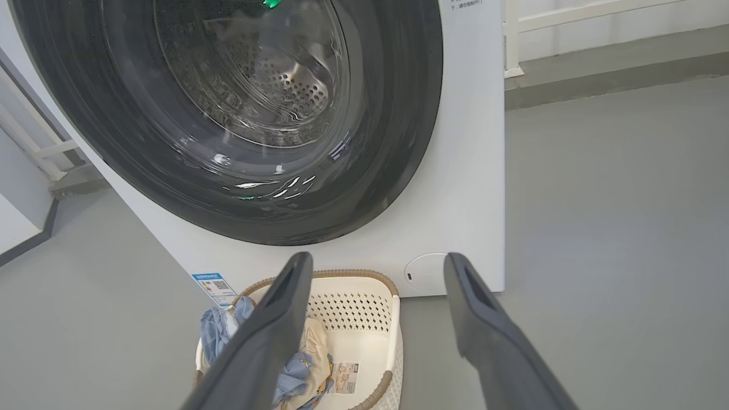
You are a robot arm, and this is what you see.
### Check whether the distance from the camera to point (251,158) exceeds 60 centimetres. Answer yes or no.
No

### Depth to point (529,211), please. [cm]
Approximately 68.6 centimetres

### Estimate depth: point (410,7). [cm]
Approximately 26.9 centimetres

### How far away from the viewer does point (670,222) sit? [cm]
Approximately 56.6 centimetres

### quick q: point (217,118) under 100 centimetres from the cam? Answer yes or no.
Yes

